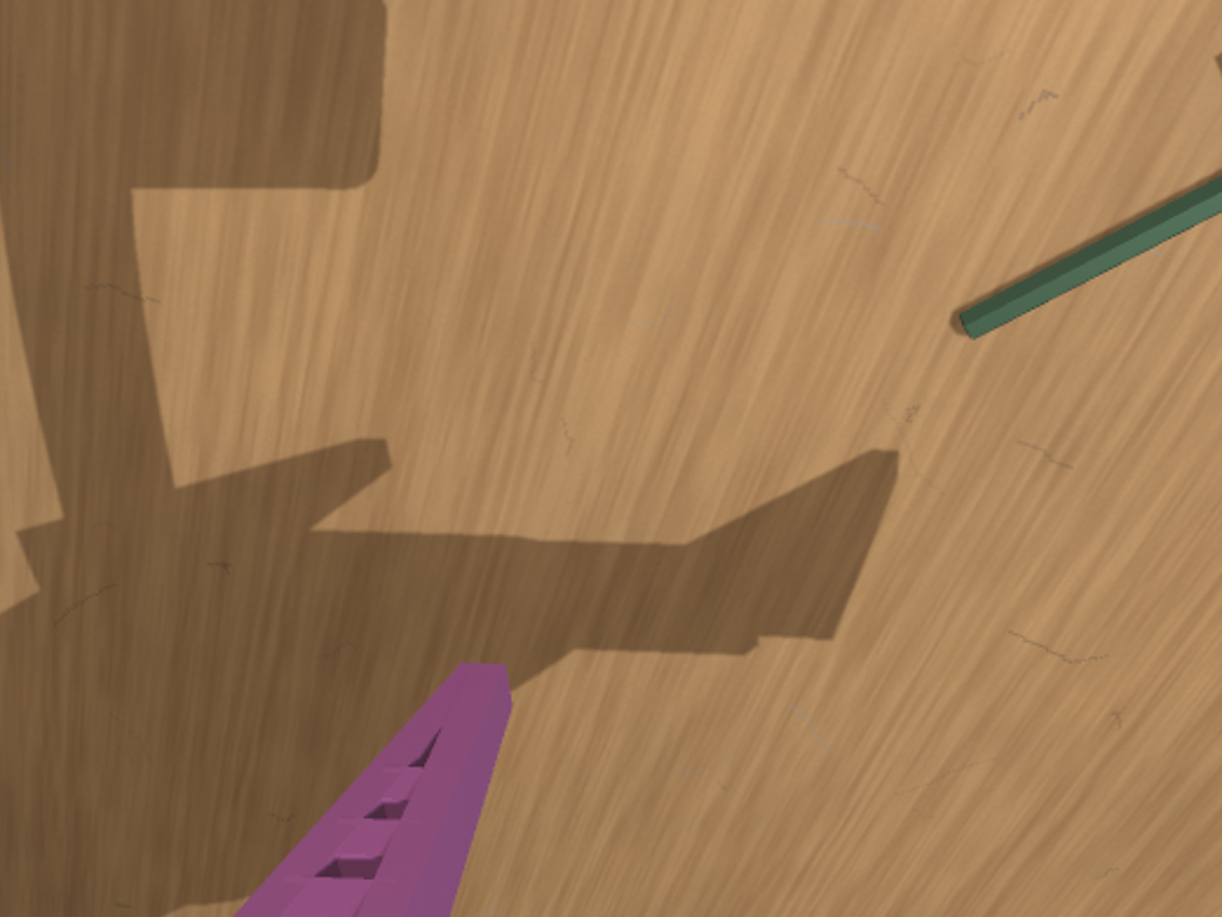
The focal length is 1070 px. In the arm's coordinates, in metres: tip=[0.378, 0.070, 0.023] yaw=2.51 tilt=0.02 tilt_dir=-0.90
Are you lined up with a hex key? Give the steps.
Hex key: at (1185, 209)
Going straight down, the gripper lands at: (877, 312)
Error right in the image ~ 0.047 m
Error up in the image ~ 0.021 m
Image right, in the arm's axes = (cos(yaw), sin(yaw)) = (cos(2.51), sin(2.51)) = (-0.807, 0.590)
Image up, in the arm's axes = (-sin(yaw), cos(yaw)) = (-0.590, -0.807)
Move = error right * image right + error up * image up = 0.047 * (-0.807, 0.590) + 0.021 * (-0.590, -0.807) = (-0.050, 0.011) m
Goal = tip + move = (0.378, 0.070) + (-0.050, 0.011) = (0.328, 0.081) m
Length of the move = sqrt((-0.050)**2 + 0.011**2) = 0.051 m
Lined up (within 0.02 m)? 0.051 >= 0.02, so no
